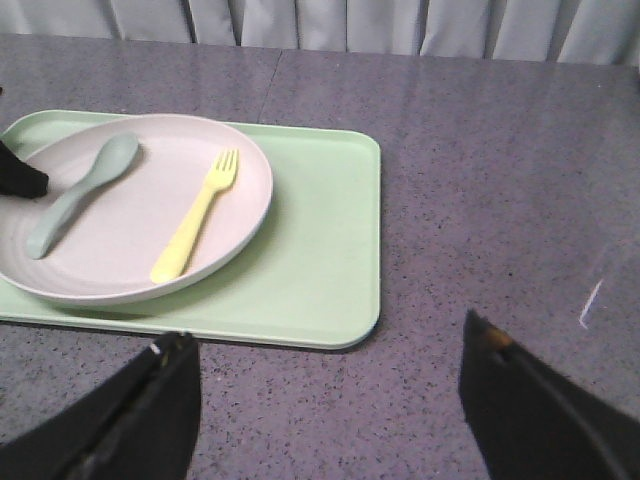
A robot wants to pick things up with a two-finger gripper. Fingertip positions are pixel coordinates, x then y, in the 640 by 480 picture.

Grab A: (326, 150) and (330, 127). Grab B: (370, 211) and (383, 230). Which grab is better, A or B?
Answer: A

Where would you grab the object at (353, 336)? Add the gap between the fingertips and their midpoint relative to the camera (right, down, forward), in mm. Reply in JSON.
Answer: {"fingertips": [[361, 219], [391, 221]], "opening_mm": 25, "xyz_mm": [51, -6, 420]}

